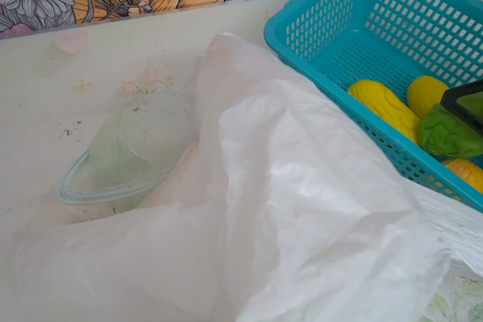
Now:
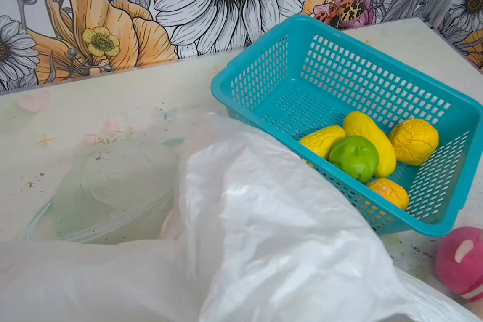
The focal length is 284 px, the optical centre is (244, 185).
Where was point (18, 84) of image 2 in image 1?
[56, 23]
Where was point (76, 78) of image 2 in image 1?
[115, 18]
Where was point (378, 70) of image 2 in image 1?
[469, 22]
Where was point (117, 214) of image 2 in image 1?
[154, 171]
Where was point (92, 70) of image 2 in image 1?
[131, 10]
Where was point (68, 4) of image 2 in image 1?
out of view
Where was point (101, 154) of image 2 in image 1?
[139, 104]
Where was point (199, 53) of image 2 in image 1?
out of view
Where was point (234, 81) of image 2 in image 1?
[291, 27]
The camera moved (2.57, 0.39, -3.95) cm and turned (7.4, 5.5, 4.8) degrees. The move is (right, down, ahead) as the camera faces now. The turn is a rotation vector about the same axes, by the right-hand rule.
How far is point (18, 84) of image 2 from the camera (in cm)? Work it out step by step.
In image 1: (56, 23)
Lens distortion: small, but non-square pixels can throw off triangulation
Depth by eye ≈ 53.4 cm
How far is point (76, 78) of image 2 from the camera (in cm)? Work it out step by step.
In image 1: (115, 18)
Lens distortion: small, but non-square pixels can throw off triangulation
Depth by eye ≈ 56.6 cm
